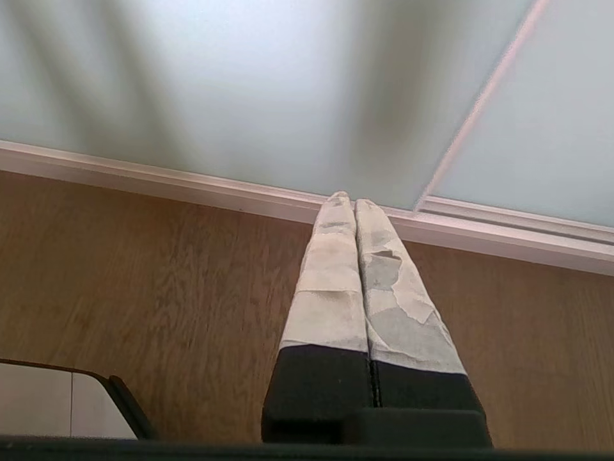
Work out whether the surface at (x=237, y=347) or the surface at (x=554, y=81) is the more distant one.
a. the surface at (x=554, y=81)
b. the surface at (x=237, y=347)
b. the surface at (x=237, y=347)
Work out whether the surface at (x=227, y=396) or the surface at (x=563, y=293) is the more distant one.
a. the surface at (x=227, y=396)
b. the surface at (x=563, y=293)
b. the surface at (x=563, y=293)
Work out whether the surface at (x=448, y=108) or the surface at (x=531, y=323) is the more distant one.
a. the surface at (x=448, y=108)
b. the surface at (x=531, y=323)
b. the surface at (x=531, y=323)
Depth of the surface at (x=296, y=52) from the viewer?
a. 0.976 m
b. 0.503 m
b. 0.503 m
